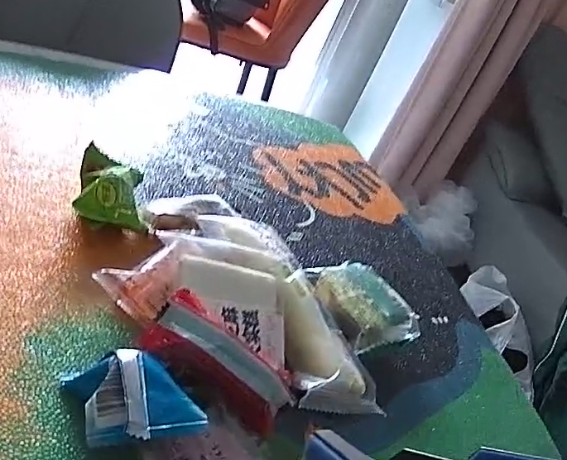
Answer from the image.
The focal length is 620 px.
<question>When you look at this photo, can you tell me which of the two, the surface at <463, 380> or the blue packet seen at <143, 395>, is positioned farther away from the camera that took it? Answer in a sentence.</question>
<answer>Out of the surface at <463, 380> and the blue packet seen at <143, 395>, the one further from the camera is the surface at <463, 380>.</answer>
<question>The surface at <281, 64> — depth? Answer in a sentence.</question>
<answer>In this image, the depth of the surface at <281, 64> is roughly 198.9 centimeters.</answer>
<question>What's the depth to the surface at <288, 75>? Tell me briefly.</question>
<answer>The surface at <288, 75> is at a depth of 228.1 centimeters.</answer>
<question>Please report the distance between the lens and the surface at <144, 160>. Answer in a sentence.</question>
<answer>Relative to the camera, the surface at <144, 160> sits at a depth of 42.6 centimeters.</answer>
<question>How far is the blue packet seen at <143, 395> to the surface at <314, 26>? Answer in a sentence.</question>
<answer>The actual distance between the blue packet seen at <143, 395> and the surface at <314, 26> is close to 207.7 centimeters.</answer>
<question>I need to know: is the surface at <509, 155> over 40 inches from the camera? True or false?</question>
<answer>true</answer>
